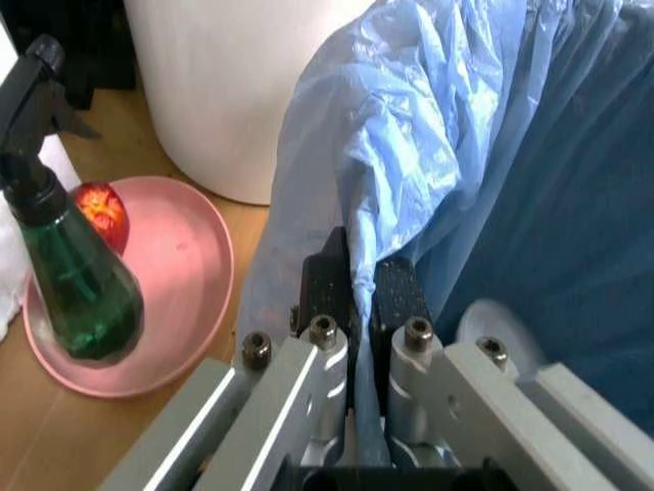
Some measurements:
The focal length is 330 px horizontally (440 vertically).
| measured depth of the point at (150,291) | 15 in |
| farther from camera (the pink dish at (179,298) vs the green spray bottle at (63,256)) | the pink dish |
| the point at (538,315) range from camera | 10 in |
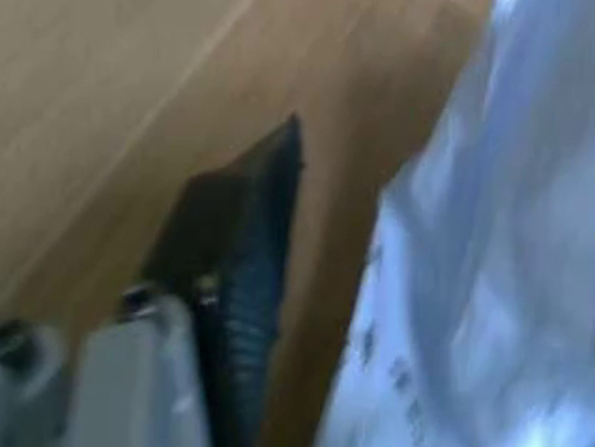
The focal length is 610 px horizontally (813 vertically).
| measured depth of the point at (87,238) | 6 in |
| farther from camera (the point at (66,32) vs the point at (507,281)) | the point at (66,32) |
| the point at (81,137) range from camera | 6 in |
